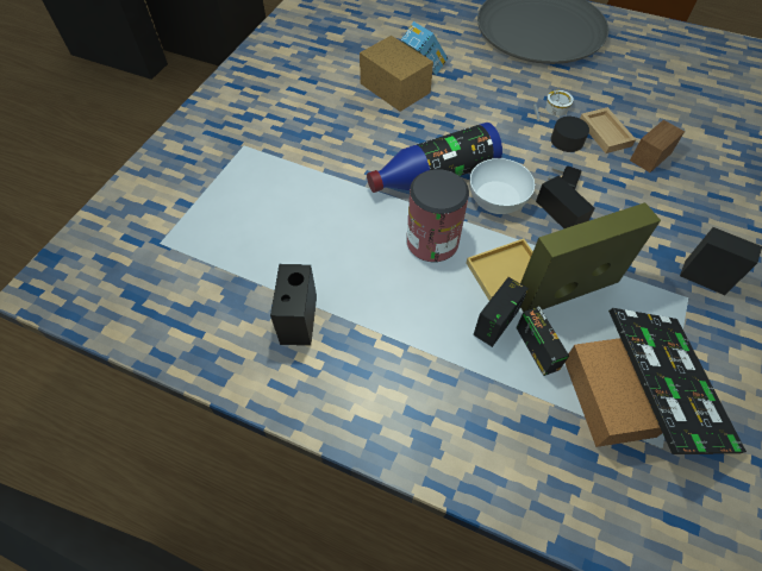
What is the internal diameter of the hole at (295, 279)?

About 0.020 m

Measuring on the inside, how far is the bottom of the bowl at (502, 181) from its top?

About 0.033 m

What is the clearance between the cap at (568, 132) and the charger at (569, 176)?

About 0.042 m

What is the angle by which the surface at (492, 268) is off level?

About 0°

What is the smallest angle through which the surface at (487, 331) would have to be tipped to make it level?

About 90°

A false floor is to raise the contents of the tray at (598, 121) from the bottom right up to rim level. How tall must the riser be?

About 0.008 m

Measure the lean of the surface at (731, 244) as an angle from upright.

About 89°

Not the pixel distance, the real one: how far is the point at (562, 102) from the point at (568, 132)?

About 0.106 m

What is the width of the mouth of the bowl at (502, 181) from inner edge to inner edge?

About 0.090 m

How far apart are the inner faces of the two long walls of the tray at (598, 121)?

About 0.036 m

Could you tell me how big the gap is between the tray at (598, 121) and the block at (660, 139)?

About 0.015 m

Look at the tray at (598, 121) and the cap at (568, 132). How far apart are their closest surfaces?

About 0.016 m

